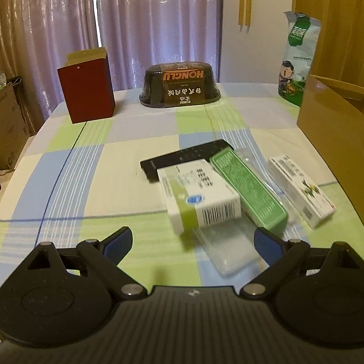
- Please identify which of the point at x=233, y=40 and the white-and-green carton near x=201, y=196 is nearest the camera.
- the white-and-green carton near x=201, y=196
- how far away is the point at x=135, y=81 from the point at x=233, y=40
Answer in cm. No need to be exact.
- 73 centimeters
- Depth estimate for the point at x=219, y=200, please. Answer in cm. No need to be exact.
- 20 centimeters
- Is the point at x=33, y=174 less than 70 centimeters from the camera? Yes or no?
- yes
